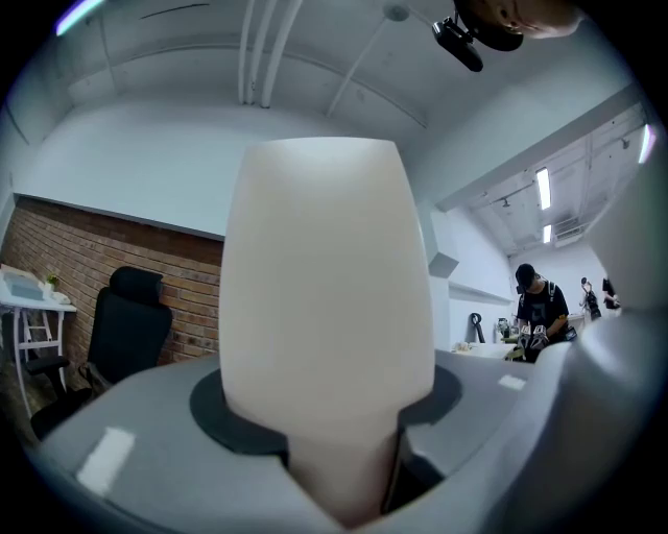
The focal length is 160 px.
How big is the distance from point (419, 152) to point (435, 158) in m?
0.299

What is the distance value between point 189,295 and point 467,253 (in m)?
2.945

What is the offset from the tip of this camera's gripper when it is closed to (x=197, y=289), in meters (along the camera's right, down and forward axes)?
(-0.740, 0.078, 0.587)

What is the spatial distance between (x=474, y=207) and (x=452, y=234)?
2.227 metres

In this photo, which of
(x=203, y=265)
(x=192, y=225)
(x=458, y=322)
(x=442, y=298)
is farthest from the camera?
(x=458, y=322)

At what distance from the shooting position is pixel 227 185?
76.1 centimetres

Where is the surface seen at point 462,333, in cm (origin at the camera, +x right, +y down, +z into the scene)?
(175.6, 91.8, 166.4)

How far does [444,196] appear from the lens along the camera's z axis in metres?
1.245

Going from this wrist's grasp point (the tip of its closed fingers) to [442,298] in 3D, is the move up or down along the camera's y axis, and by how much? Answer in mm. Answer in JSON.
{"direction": "down", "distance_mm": 248}

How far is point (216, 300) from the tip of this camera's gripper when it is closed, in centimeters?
90.0

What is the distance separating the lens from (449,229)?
1300 mm

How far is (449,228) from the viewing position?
1.303m

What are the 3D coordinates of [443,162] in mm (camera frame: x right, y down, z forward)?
(1173, -1099, 1289)

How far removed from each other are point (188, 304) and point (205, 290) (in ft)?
0.399

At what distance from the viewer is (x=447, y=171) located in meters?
1.239

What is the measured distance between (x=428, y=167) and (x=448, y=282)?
1.292m

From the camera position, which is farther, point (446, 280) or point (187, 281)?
point (446, 280)

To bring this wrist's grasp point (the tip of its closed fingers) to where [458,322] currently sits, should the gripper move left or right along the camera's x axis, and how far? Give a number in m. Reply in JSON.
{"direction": "right", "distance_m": 1.625}

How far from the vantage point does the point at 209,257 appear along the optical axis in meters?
0.759

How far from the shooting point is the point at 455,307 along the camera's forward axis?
65.44 inches

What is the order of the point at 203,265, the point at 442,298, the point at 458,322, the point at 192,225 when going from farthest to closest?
the point at 458,322
the point at 442,298
the point at 203,265
the point at 192,225

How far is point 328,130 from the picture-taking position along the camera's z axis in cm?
125.4

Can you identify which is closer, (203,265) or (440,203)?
(203,265)

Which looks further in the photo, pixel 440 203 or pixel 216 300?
pixel 440 203

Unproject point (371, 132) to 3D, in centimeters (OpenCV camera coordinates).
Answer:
(47.6, -164.2, 157.8)

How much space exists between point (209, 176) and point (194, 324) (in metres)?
0.850

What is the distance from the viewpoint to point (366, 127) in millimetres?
1527
